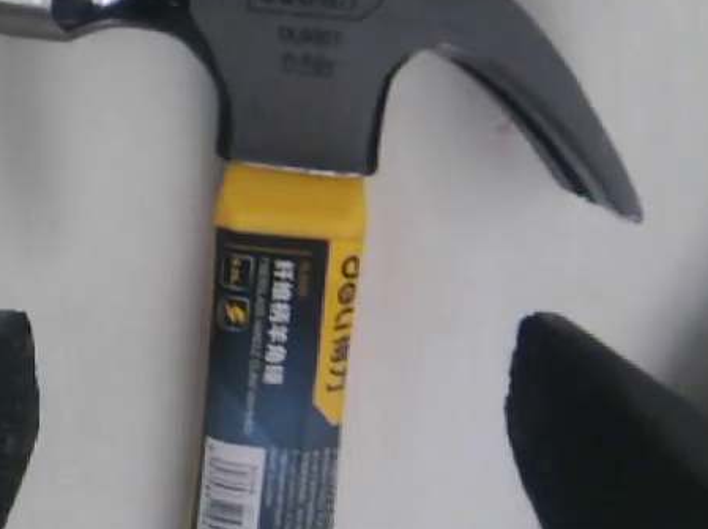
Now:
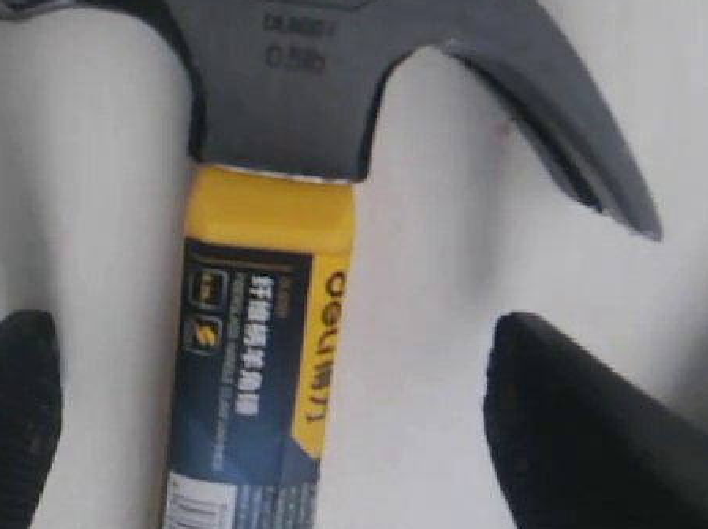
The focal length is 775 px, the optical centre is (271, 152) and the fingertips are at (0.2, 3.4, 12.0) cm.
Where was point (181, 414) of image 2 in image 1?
[215, 384]
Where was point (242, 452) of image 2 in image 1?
[269, 418]
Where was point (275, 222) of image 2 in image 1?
[294, 210]
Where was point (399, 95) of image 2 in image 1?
[403, 95]
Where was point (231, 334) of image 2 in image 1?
[257, 312]
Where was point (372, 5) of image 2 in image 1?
[374, 16]
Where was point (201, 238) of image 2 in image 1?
[230, 227]
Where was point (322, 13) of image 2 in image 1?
[329, 24]
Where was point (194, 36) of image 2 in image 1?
[219, 48]
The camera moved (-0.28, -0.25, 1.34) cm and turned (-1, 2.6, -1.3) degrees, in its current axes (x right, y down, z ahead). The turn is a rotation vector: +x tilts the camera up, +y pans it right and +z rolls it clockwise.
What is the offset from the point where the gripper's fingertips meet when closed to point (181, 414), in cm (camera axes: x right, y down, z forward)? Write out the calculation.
Match in image 1: (215, 384)
Lens distortion: small
With the camera's turn undone = (215, 384) rotated by (1, -2.6, 1.3) degrees = (175, 369)
Shift in y = 369 - 414 = -45 px
Pixels from centre = 369 - 152 = 217 px
Depth = (focal length × move down - pixels from centre × move ahead) / shift = (775 × (-0.25) - 217 × 1.34) / (-45) = (-193.75 - 290.78) / (-45) = -484.53 / (-45) = 10.8 cm
Right of the camera = (x - centre x) × depth / focal length = (181 - 271) × 10.8 / 775 = -1.3 cm
Down from the camera = (y - centre y) × depth / focal length = (414 - 152) × 10.8 / 775 = 3.7 cm
From the fingertips = (right, down, depth) - fingertips = (-1.3, 3.7, 10.8) - (0.2, 3.4, 12.0) = (-1.5, 0.3, -1.2) cm
Between the fingers? yes
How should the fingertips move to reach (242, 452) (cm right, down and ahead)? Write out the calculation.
Match in image 1: (269, 418)
Lens distortion: small
With the camera's turn undone = (269, 418) rotated by (1, -2.6, 1.3) degrees = (228, 403)
Shift in y = 403 - 452 = -49 px
Pixels from centre = 403 - 152 = 251 px
Depth = (focal length × move down - pixels from centre × move ahead) / shift = (775 × (-0.25) - 251 × 1.34) / (-49) = (-193.75 - 336.34) / (-49) = -530.09 / (-49) = 10.8 cm
Right of the camera = (x - centre x) × depth / focal length = (242 - 271) × 10.8 / 775 = -0.4 cm
Down from the camera = (y - centre y) × depth / focal length = (452 - 152) × 10.8 / 775 = 4.2 cm
From the fingertips = (right, down, depth) - fingertips = (-0.4, 4.2, 10.8) - (0.2, 3.4, 12.0) = (-0.6, 0.8, -1.2) cm
Between the fingers? yes
